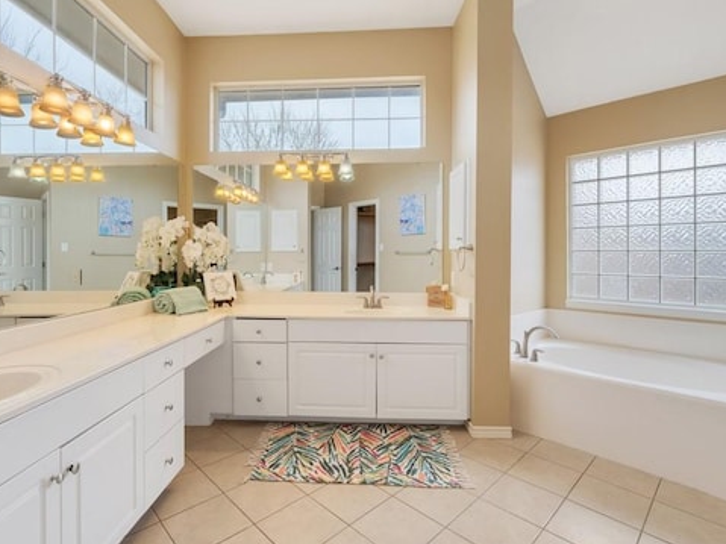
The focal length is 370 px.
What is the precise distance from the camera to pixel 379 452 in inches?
89.9

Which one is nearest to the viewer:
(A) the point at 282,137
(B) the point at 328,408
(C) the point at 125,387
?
(C) the point at 125,387

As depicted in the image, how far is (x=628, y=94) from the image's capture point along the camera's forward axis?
3044mm

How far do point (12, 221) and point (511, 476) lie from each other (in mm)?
2752

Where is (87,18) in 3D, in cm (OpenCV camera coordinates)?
(-159, -145, 201)

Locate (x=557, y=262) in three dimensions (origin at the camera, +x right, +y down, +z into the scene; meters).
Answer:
(1.71, -0.09, 3.45)

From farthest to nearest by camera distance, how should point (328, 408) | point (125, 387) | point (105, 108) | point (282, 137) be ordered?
1. point (282, 137)
2. point (328, 408)
3. point (105, 108)
4. point (125, 387)

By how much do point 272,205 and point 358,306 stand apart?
1071 mm

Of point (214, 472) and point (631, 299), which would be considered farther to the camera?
point (631, 299)

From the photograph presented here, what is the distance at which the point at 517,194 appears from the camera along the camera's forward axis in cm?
308

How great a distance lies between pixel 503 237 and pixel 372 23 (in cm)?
190

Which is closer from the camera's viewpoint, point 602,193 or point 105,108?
point 105,108

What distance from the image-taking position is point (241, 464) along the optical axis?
2117 mm

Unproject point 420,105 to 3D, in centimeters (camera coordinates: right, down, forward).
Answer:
(45, -135, 301)

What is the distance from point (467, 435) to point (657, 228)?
225 centimetres

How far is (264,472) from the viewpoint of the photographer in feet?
6.71

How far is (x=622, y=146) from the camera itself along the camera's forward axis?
10.3 feet

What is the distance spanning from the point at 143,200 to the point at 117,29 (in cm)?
107

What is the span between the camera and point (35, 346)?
1570 mm

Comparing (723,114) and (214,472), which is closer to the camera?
(214,472)

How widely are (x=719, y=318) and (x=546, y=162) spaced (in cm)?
170

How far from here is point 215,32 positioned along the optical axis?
284cm

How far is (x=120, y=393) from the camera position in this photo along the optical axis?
136cm
